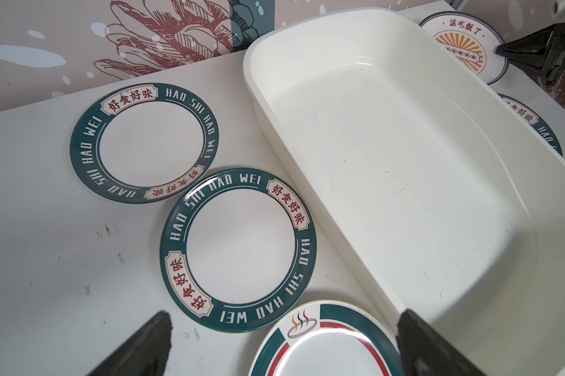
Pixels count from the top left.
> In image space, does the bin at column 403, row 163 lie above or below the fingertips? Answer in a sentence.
The bin at column 403, row 163 appears above the fingertips in the photo.
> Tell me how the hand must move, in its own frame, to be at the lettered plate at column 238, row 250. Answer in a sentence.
It's 0.054 m to the left, 0.105 m down and 0.160 m forward in the gripper's frame.
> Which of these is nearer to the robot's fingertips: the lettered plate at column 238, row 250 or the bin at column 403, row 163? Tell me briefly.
The lettered plate.
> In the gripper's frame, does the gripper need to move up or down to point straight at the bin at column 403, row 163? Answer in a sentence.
In the gripper's frame, pointing straight at the bin at column 403, row 163 requires the gripper to move down.
